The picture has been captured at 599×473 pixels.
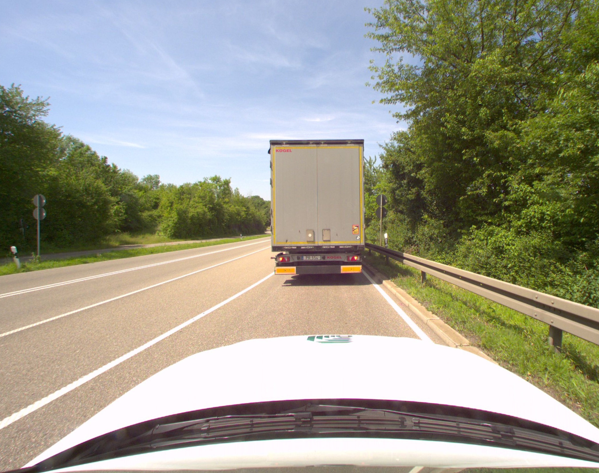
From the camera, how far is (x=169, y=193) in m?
76.5

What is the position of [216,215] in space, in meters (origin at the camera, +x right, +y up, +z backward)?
(-16.22, 4.15, -57.39)

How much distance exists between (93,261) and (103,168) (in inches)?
1459

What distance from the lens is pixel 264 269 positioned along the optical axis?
11149mm

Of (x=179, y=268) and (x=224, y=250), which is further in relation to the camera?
(x=224, y=250)

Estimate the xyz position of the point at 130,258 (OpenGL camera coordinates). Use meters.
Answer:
(-10.15, -1.30, -18.12)

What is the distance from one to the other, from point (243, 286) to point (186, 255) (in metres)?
13.1

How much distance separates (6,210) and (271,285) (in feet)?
78.8

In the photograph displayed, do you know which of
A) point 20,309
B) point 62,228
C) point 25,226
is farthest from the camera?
point 62,228

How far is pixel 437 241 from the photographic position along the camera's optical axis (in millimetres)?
12599

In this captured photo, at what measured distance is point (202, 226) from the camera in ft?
169

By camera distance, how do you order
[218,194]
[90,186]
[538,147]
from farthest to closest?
1. [218,194]
2. [90,186]
3. [538,147]

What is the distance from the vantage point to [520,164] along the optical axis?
23.2 feet

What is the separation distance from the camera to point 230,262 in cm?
1394

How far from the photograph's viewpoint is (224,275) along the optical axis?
1005 centimetres

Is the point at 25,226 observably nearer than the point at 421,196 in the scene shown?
No

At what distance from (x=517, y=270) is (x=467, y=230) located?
349cm

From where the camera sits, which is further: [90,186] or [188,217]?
[188,217]

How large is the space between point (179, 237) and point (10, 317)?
40.7 meters

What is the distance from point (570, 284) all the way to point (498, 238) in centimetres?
237

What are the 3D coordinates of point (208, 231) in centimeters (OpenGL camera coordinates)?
(-1656, 93, -5356)

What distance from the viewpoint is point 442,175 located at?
33.8ft

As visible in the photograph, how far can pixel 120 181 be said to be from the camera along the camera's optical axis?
4767 cm
